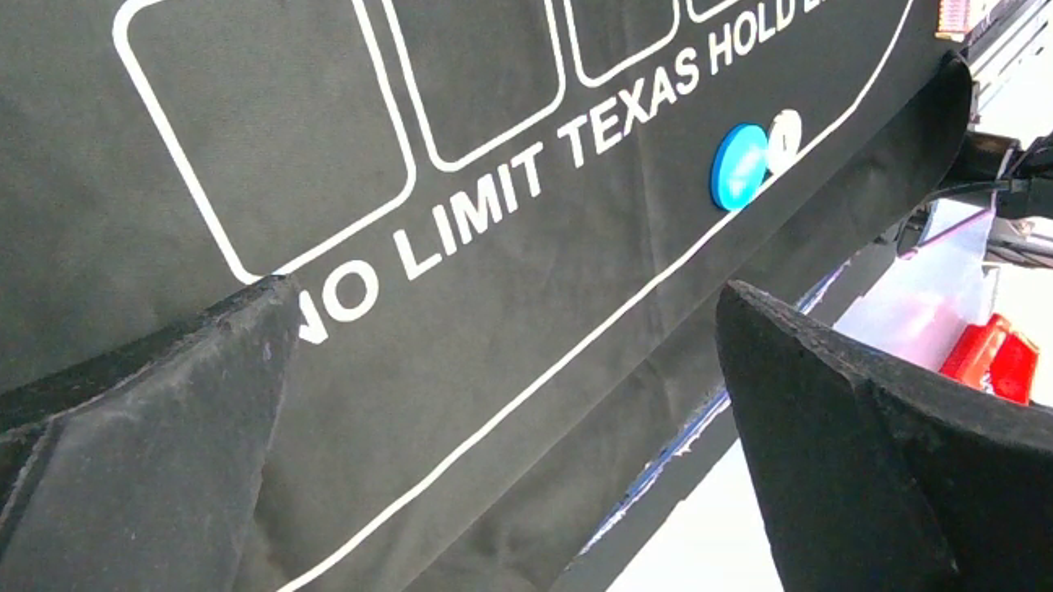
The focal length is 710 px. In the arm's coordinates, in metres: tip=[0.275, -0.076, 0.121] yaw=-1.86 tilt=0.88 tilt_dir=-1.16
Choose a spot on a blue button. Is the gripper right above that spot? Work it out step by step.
Blue button: pixel (741, 160)
Going straight down, the gripper lands at: (285, 180)
Error right in the picture ~ 0.264 m
Error up in the picture ~ -0.045 m (measured parallel to the ground, though from here the point appears above the landing spot)
Picture right, in the arm's axes = (cos(yaw), sin(yaw)) = (cos(-1.86), sin(-1.86)) = (-0.285, -0.958)
Picture up, in the arm's axes = (-sin(yaw), cos(yaw)) = (0.958, -0.285)
Move = error right * picture right + error up * picture up = 0.264 * (-0.285, -0.958) + (-0.045) * (0.958, -0.285) = (-0.118, -0.240) m
Goal = tip + move = (0.275, -0.076) + (-0.118, -0.240) = (0.157, -0.316) m
Distance to move = sqrt((-0.118)**2 + (-0.240)**2) = 0.267 m
Lined up (within 0.02 m)? 0.267 >= 0.02, so no
